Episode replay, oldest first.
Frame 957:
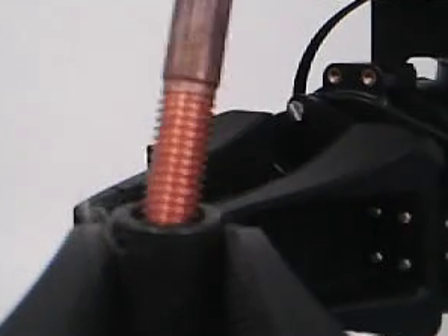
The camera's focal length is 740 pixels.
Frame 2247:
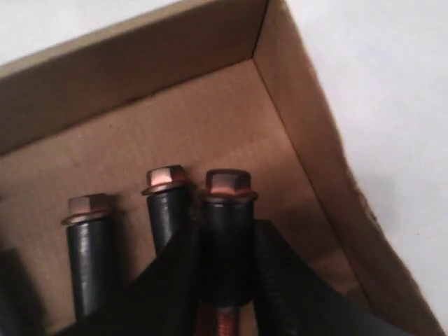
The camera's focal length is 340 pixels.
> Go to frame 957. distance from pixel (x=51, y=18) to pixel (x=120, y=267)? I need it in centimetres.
Approximately 64.2 centimetres.
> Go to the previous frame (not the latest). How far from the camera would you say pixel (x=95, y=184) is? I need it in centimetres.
Approximately 75.5 centimetres.
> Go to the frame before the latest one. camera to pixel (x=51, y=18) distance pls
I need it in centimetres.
Approximately 71.0 centimetres.
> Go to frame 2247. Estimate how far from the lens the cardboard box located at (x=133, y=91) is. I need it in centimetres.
Approximately 14.7 centimetres.
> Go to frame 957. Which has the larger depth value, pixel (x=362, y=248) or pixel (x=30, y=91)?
Pixel (x=30, y=91).
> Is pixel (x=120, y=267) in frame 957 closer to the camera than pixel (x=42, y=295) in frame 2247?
Yes.
